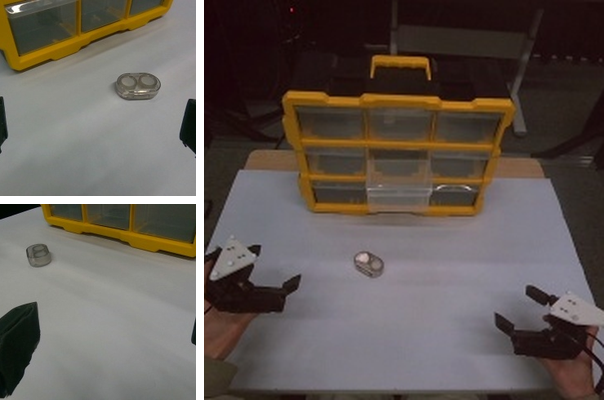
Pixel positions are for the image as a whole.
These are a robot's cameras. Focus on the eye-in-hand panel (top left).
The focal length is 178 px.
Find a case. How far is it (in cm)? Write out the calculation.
Position in the image: (138, 86)
Endpoints: (115, 86), (160, 86)
Apparent size = 160 − 115 = 45 px
Actual size ≈ 6.5 cm
Distance = focal length × actual size ÷ apparent size = 178 × 6.5 ÷ 45 = 25.7 cm
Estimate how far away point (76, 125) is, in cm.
23.5
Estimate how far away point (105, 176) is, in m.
0.193
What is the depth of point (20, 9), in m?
0.231
